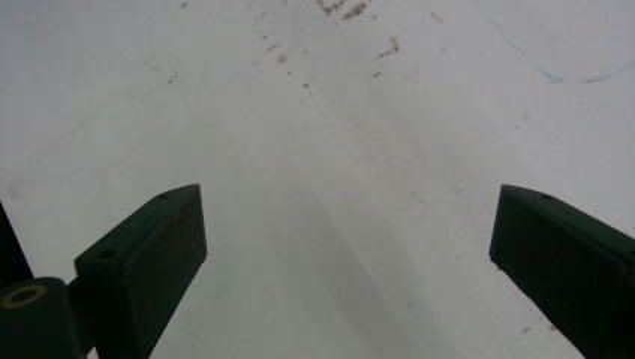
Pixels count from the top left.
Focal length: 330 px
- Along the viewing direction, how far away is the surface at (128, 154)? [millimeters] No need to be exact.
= 191
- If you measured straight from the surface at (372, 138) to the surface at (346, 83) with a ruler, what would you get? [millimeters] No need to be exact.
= 37
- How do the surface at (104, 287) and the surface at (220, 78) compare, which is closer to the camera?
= surface at (104, 287)
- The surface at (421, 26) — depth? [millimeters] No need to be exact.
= 195
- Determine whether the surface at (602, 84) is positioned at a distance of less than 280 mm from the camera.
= yes
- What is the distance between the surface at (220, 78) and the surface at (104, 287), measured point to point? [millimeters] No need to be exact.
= 160
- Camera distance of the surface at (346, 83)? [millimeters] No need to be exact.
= 191
